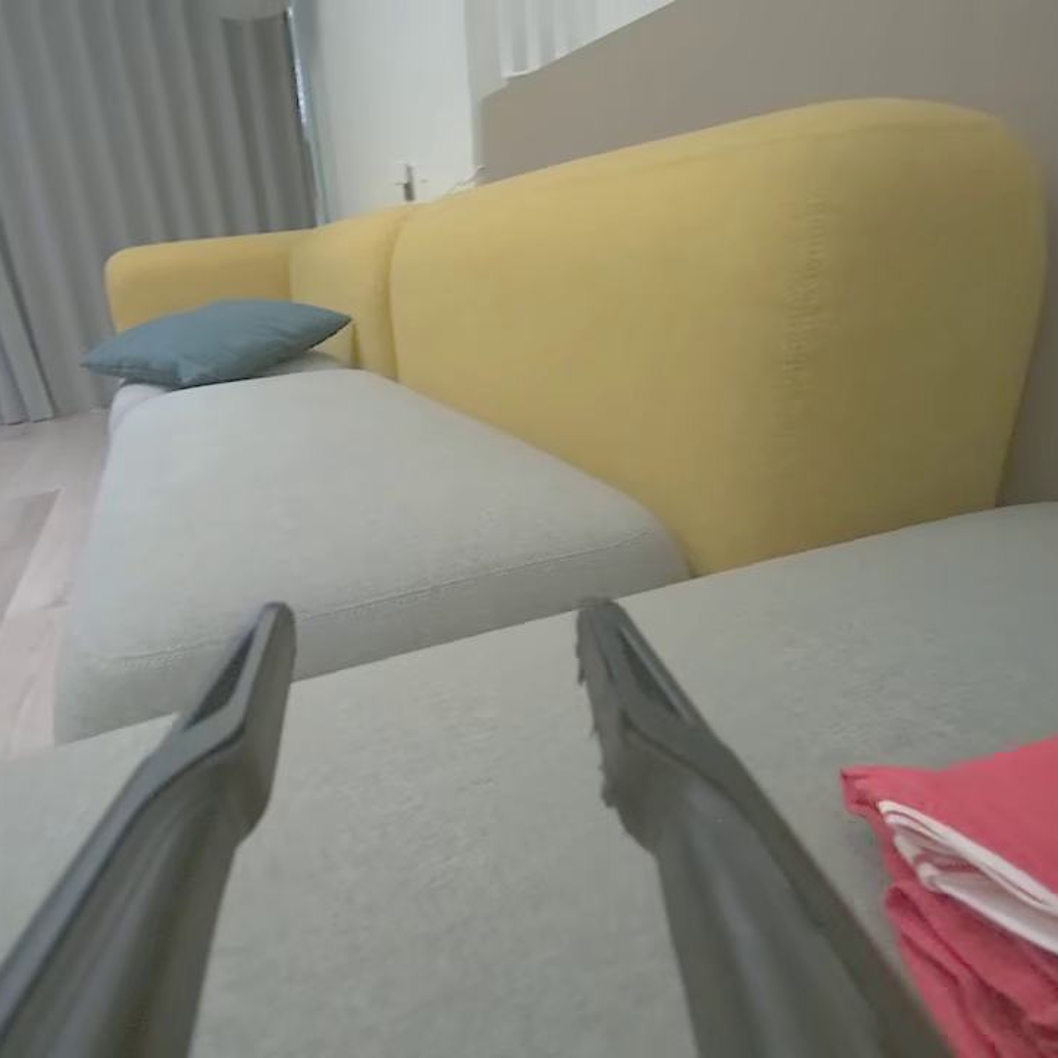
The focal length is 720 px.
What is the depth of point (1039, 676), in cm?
32.6
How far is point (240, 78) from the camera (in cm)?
313.3
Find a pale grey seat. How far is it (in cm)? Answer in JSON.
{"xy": [341, 498], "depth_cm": 69.6}
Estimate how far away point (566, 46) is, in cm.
154.0
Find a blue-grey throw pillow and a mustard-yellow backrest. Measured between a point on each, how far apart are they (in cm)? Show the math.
Blue-grey throw pillow: at (213, 337), depth ≈ 156.7 cm
Mustard-yellow backrest: at (719, 307), depth ≈ 61.9 cm
Difference across the image ≈ 77.5 cm
Depth difference = 156.7 - 61.9 = 94.8 cm
Total distance = sqrt(difference across the image^2 + depth difference^2) = sqrt(77.5^2 + 94.8^2) = 122.4 cm
